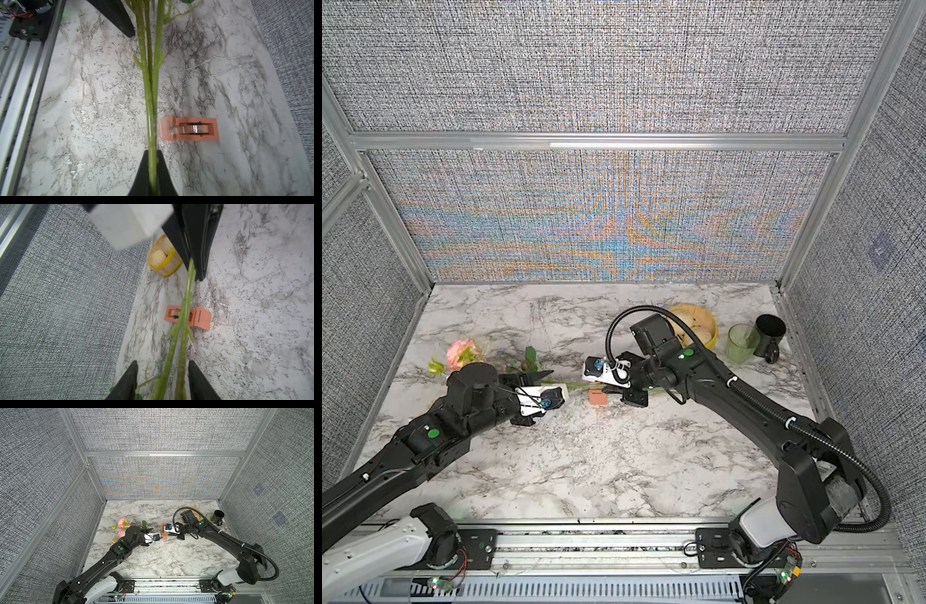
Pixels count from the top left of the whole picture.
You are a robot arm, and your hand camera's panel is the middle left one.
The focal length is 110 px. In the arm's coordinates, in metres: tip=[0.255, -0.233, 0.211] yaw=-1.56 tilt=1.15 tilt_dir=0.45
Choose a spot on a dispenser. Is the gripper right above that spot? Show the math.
Dispenser: pixel (202, 319)
Where the gripper would land: (228, 367)
Offset right in the image ≈ -0.018 m
Offset up in the image ≈ 0.088 m
Image right, in the arm's axes = (cos(yaw), sin(yaw)) = (cos(-1.56), sin(-1.56)) = (0.011, -1.000)
Image up, in the arm's axes = (-sin(yaw), cos(yaw)) = (1.000, 0.011)
Move = offset right × image right + offset up × image up = -0.018 × (0.011, -1.000) + 0.088 × (1.000, 0.011) = (0.088, 0.019) m
Target = tip + move = (0.255, -0.233) + (0.088, 0.019) = (0.343, -0.214) m
Distance to move = √(0.088² + 0.019²) = 0.090 m
Lined up (within 0.02 m)? 0.090 ≥ 0.02, so no
